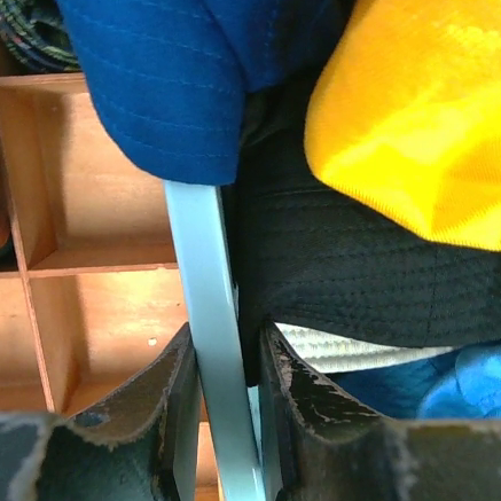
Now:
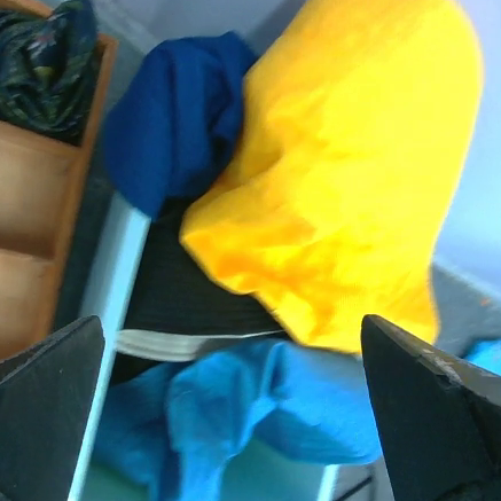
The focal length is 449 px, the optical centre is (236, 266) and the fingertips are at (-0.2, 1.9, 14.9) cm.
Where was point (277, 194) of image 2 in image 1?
out of view
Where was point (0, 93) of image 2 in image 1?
[24, 27]
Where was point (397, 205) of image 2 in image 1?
out of view
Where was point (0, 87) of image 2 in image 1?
[19, 17]
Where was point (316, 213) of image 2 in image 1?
out of view
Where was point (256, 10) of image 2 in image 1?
out of view
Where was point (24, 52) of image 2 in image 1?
out of view
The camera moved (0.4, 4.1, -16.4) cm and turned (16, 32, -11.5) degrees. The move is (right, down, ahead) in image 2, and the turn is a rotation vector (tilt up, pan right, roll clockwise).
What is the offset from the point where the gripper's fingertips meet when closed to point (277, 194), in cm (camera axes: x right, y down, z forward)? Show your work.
Match in image 1: out of view, so can't triangulate
Depth ≈ 23.9 cm
Right of the camera = (x − centre x) × depth ÷ focal length = (277 − 236) × 23.9 ÷ 449 = 2.2 cm
Down from the camera = (y − centre y) × depth ÷ focal length = (194 − 266) × 23.9 ÷ 449 = -3.8 cm
Offset = (right, down, depth) − fingertips = (2.2, -3.8, 23.9) − (-0.2, 1.9, 14.9) = (2.4, -5.7, 9.0) cm
If I closed now, would that point be between the fingertips? no
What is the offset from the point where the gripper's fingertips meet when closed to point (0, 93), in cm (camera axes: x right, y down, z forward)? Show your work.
Match in image 1: (24, 27)
Lens distortion: small
Corrected for the turn = (24, 27) rotated by (-16, -32, 11.5) degrees = (-293, 13)
Shift in x = -293 − 0 = -293 px
Pixels from centre = -293 − 236 = -529 px
Depth = (focal length × move right − pixels from centre × move ahead) ÷ shift = (449 × 0.4 − (-529) × (-16.4)) ÷ (-293) = (179.6 − 8675.6) ÷ (-293) = -8496 ÷ (-293) = 29.0 cm
Right of the camera ≈ -15.4 cm
Down from the camera ≈ -11.3 cm
Offset = (right, down, depth) − fingertips = (-15.4, -11.3, 29.0) − (-0.2, 1.9, 14.9) = (-15.2, -13.2, 14.1) cm
If I closed now, would that point be between the fingertips? no
